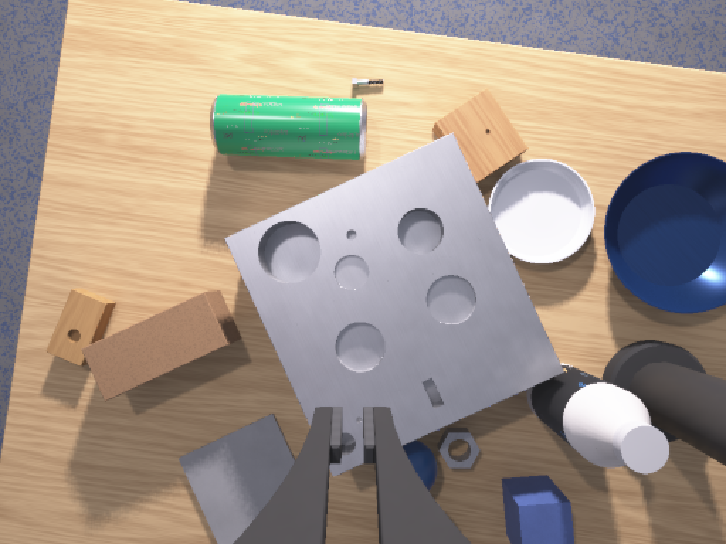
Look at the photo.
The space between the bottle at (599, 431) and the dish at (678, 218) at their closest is 7.8 cm.
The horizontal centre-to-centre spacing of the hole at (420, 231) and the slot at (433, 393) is 13.0 cm.
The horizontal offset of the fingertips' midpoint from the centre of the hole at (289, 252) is 8.2 cm.
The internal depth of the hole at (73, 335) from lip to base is 0.7 cm.
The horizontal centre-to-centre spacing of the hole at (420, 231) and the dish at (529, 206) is 11.5 cm.
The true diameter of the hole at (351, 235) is 0.8 cm.
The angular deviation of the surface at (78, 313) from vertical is 90 deg.
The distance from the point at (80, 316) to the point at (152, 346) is 8.8 cm.
